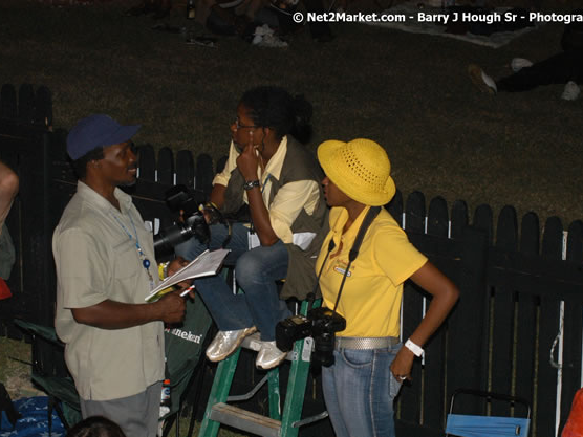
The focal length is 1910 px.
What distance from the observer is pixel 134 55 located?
37.7m

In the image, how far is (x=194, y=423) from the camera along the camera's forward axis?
1378 cm

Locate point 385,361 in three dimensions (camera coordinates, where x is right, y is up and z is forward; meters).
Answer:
(0.49, -0.75, 9.98)

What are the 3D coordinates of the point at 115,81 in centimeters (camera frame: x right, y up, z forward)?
(-310, 242, 3367)

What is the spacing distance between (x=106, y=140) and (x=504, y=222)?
116 inches

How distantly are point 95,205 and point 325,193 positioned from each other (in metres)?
1.26

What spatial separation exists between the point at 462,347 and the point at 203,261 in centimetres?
247

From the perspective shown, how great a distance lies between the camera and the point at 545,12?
43233 millimetres

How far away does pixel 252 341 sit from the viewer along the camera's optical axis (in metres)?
11.6

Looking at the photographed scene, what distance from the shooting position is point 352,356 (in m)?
9.99

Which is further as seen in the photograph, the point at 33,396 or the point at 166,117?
the point at 166,117

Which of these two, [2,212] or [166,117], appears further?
[166,117]

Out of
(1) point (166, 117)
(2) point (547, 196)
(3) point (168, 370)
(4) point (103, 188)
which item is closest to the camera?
(4) point (103, 188)

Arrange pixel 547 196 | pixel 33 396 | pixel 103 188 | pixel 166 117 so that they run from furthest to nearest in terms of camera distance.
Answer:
pixel 166 117 > pixel 547 196 > pixel 33 396 > pixel 103 188

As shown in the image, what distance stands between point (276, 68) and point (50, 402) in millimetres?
23295

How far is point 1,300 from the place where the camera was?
48.1 ft

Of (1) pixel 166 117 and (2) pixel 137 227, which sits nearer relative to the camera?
(2) pixel 137 227

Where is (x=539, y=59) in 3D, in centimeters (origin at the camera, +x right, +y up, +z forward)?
(476, 306, 3664)

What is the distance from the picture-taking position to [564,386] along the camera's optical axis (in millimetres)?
11753

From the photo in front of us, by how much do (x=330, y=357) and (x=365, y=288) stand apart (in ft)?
1.46

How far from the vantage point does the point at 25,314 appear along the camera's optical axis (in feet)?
54.8

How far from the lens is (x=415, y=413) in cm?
1302

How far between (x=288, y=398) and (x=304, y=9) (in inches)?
1251
